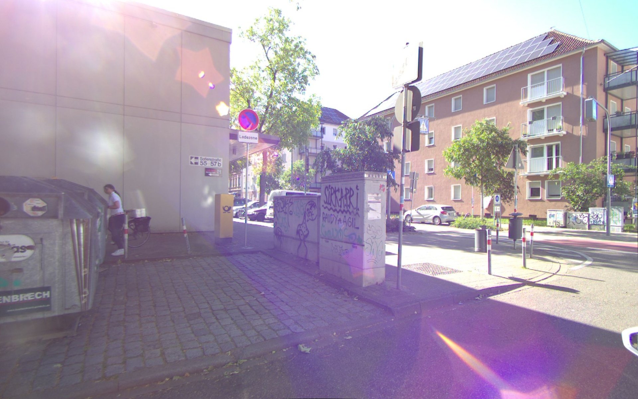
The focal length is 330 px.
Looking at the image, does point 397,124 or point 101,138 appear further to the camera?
point 101,138

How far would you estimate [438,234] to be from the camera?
14.0 meters

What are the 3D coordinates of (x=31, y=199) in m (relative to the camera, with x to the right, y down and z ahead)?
(-2.85, -0.02, 3.21)

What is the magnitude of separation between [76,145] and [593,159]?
96.6 ft

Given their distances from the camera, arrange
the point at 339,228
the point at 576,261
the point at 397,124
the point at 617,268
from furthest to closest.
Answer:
the point at 576,261 → the point at 617,268 → the point at 339,228 → the point at 397,124

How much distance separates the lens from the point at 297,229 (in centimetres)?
762

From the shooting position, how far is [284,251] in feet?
26.8

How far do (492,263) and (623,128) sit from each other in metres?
28.6

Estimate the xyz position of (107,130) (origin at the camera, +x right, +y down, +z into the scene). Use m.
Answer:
(-6.56, -2.12, 10.05)

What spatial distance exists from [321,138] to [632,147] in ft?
138

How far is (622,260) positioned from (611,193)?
19.5 meters

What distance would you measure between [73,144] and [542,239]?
16278 millimetres

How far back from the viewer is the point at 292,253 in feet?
25.7

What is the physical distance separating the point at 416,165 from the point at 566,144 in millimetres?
14209

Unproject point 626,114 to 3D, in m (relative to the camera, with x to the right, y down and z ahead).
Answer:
(20.55, -5.63, 22.02)

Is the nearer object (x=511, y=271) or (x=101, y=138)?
(x=511, y=271)

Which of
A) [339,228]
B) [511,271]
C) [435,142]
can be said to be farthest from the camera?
[435,142]

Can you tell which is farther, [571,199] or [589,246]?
[571,199]

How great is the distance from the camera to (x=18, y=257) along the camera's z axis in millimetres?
3152

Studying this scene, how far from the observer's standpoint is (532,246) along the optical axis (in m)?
10.6

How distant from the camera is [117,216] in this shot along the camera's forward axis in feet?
25.0

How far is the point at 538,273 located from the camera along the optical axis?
6836mm

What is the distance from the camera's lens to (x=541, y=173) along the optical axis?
83.7 ft
